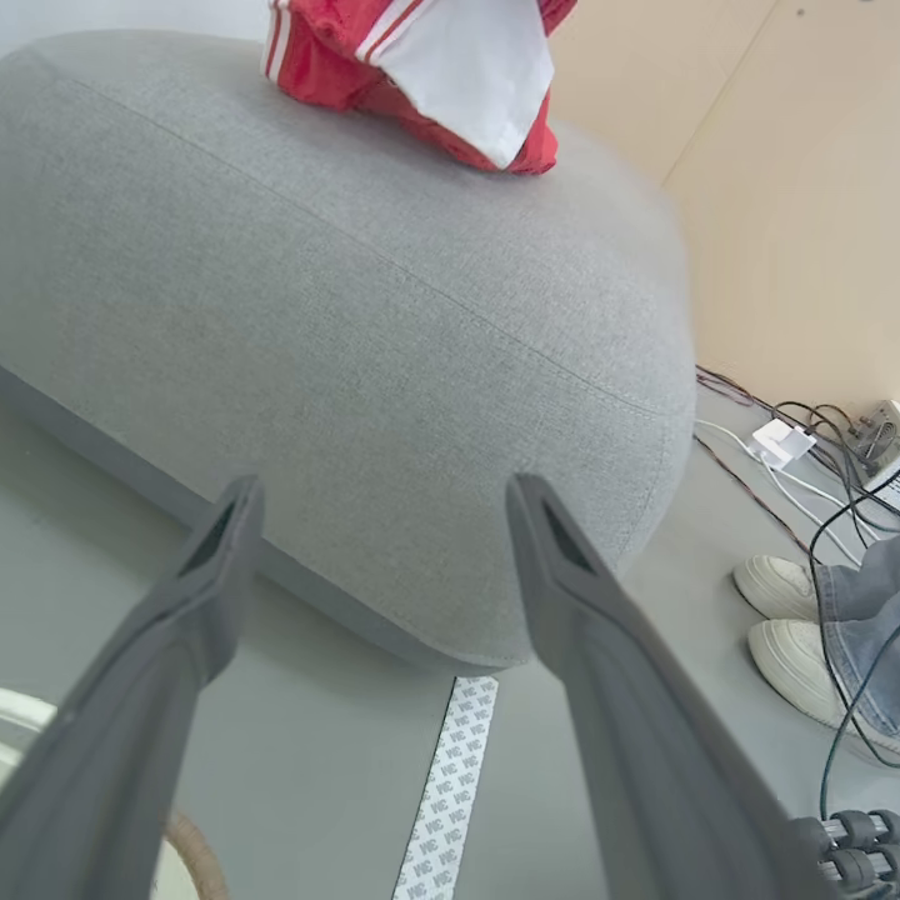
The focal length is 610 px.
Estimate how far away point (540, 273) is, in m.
0.394
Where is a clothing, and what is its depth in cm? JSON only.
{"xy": [440, 88], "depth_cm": 40.2}
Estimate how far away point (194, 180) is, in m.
0.376
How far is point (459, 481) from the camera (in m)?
0.375
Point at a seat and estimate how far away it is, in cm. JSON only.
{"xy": [328, 314], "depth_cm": 36.9}
